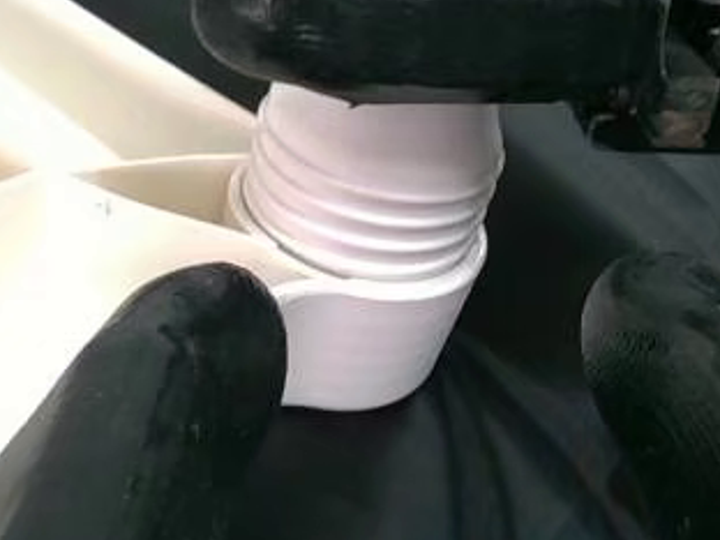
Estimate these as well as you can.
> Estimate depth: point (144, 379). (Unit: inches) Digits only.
2.7
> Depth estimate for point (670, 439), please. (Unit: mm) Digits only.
77
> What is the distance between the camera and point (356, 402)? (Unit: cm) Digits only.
19.6
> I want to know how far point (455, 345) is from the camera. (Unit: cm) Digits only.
22.5
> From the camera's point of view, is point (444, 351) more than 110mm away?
Yep.
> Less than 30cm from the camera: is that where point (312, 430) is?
Yep.
